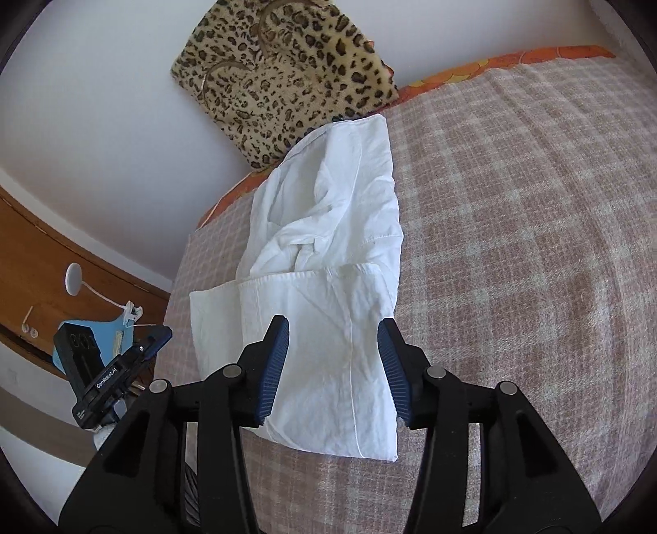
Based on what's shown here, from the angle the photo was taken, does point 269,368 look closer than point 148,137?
Yes

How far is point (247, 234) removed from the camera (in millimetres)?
431

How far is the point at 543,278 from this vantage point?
0.401 feet

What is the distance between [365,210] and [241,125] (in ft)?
1.299

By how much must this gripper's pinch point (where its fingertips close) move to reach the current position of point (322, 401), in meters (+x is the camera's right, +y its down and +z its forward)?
(-0.007, 0.077, 0.054)

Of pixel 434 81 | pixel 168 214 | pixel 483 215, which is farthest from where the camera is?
pixel 168 214

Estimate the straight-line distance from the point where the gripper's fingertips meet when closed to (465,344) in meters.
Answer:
0.094

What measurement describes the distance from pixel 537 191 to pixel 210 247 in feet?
1.932

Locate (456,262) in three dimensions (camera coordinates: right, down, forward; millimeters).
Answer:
(96, 2, 176)

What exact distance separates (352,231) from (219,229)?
42.3 centimetres

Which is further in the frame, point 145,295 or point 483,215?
point 145,295

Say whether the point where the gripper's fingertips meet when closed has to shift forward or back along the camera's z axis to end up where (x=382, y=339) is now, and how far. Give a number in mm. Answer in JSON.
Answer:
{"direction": "back", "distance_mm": 21}

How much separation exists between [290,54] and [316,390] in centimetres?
48.1

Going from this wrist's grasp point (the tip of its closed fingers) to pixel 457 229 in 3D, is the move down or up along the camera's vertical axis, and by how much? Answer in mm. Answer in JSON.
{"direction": "up", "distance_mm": 62}

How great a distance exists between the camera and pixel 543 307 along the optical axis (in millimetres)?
116

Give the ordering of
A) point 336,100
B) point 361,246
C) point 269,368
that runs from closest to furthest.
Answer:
point 269,368, point 361,246, point 336,100

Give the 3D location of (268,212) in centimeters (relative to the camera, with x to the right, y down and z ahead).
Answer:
(-9.0, -6.9, 35.6)

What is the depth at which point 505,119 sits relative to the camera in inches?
7.47

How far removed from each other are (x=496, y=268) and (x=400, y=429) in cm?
13.0

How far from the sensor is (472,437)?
0.356ft

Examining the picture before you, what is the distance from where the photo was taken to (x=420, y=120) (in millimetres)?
276

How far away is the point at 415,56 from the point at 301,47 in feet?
0.678

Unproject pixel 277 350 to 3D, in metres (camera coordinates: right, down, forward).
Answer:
(-0.021, 0.037, 0.097)

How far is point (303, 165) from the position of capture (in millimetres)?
364

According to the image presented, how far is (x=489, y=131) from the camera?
200 millimetres

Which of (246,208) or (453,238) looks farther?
(246,208)

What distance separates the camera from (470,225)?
181 millimetres
